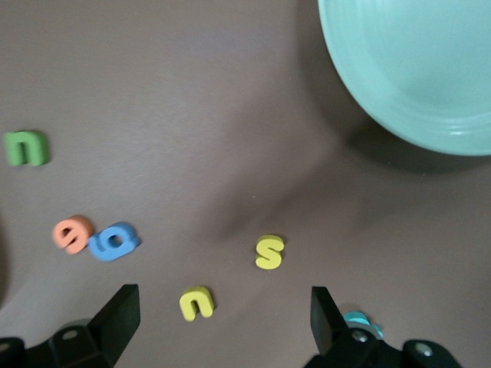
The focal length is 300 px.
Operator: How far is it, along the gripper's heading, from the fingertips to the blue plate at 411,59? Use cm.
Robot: 4.0
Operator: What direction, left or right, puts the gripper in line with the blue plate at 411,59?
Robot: right
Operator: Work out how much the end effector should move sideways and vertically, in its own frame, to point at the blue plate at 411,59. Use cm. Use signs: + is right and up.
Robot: (11.6, 13.7)
